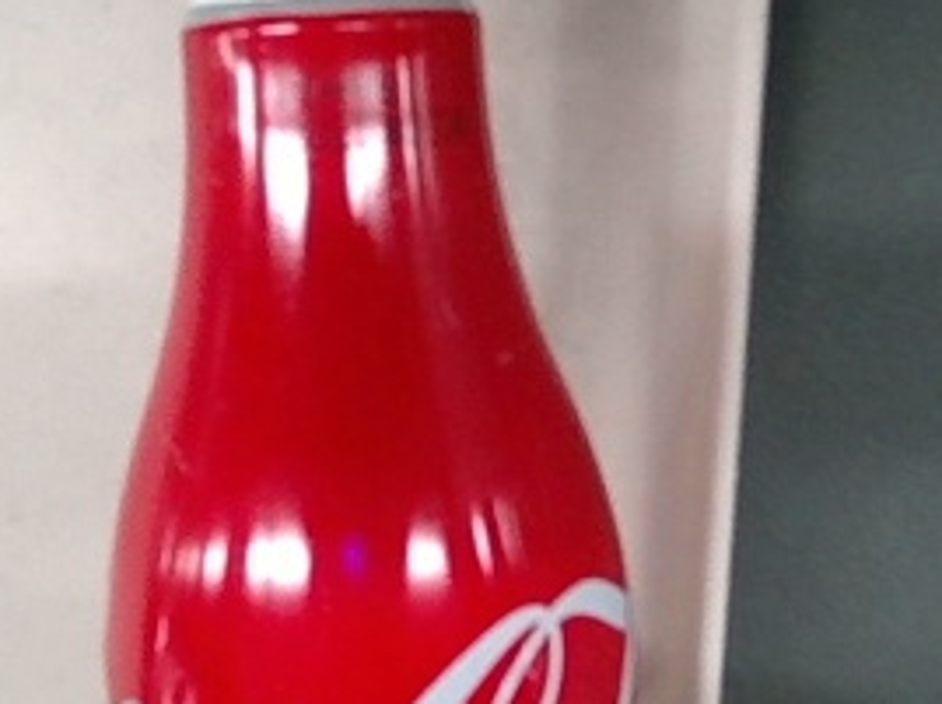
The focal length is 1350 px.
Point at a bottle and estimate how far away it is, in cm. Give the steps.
Pixel: (369, 614)
Endpoints: (130, 468), (589, 458)
Size in the image = sqrt((589 - 130)^2 + (468 - 458)^2) = 459 px
True size: about 4.2 cm
Distance = focal length * true size / size in the image = 1350 * 4.2 / 459 = 12.4 cm
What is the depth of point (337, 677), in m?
0.113
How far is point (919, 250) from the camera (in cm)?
18.0
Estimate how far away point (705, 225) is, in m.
0.178
